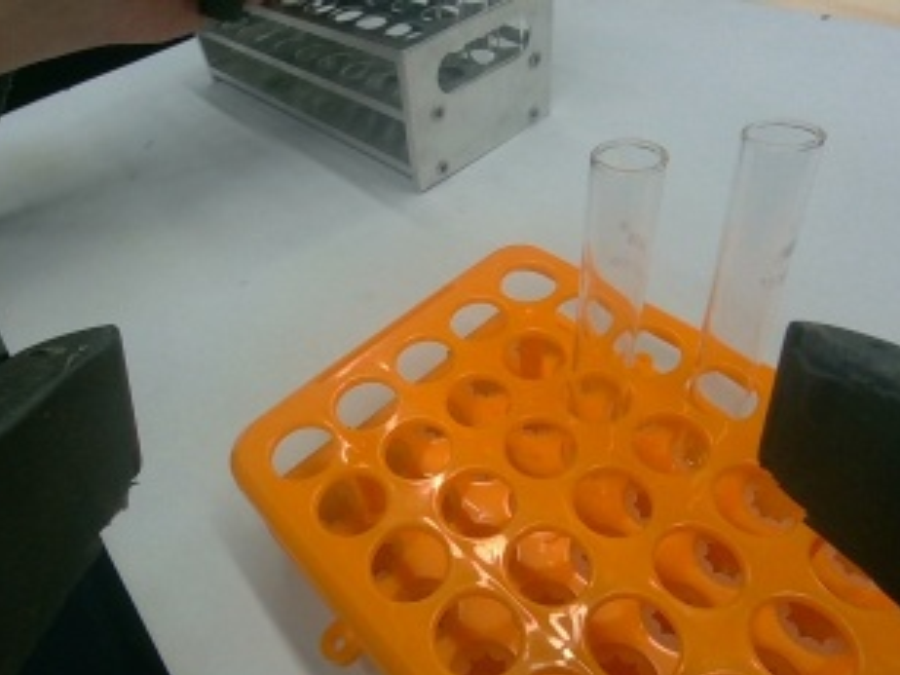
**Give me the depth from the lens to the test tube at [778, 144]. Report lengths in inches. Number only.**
5

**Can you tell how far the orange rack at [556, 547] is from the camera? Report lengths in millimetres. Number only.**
147

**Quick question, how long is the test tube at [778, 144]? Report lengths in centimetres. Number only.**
7

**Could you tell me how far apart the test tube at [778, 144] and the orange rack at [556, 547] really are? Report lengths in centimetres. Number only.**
10

